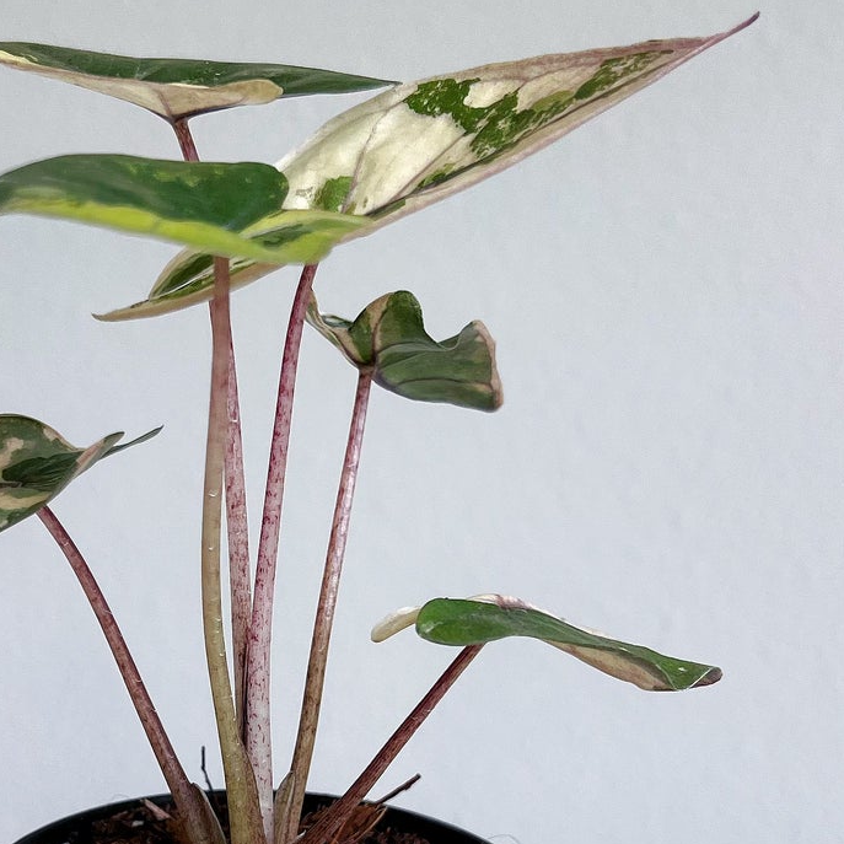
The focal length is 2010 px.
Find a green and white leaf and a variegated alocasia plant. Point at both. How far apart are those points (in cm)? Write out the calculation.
Green and white leaf: pixel (442, 140), depth ≈ 27.6 cm
Variegated alocasia plant: pixel (379, 350), depth ≈ 29.3 cm
Difference across the image ≈ 2.7 cm
Depth difference = 29.3 - 27.6 = 1.7 cm
Straight-line distance = sqrt(difference across the image^2 + depth difference^2) = sqrt(2.7^2 + 1.7^2) = 3.2 cm
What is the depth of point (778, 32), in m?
0.39
